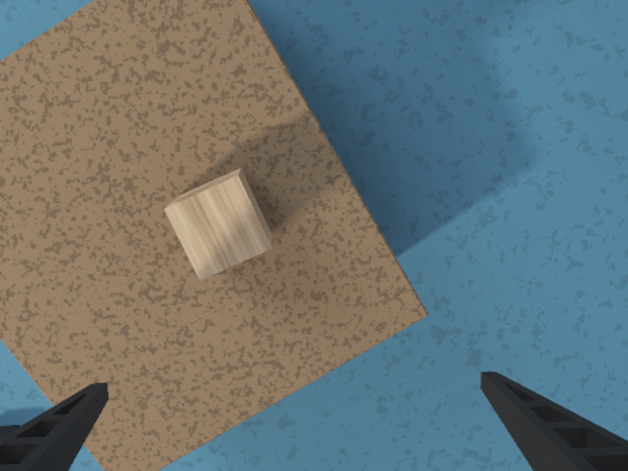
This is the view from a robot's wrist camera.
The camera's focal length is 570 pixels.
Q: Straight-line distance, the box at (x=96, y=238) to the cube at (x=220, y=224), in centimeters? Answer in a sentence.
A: The distance of the box at (x=96, y=238) from the cube at (x=220, y=224) is about 5.3 cm.
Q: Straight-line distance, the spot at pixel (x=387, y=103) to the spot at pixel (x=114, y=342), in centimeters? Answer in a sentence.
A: The distance of the spot at pixel (x=387, y=103) from the spot at pixel (x=114, y=342) is about 16.5 cm.
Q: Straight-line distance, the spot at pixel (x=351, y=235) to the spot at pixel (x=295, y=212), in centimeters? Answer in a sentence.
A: The distance of the spot at pixel (x=351, y=235) from the spot at pixel (x=295, y=212) is about 2.3 cm.
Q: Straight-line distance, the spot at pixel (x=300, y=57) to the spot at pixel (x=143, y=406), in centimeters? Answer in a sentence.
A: The distance of the spot at pixel (x=300, y=57) from the spot at pixel (x=143, y=406) is about 16.9 cm.
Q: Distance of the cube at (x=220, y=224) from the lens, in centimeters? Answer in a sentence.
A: The cube at (x=220, y=224) sits 18.0 cm from the camera.
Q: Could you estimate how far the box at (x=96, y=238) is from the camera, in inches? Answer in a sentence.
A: The range from the camera to the box at (x=96, y=238) is 8.0 in.
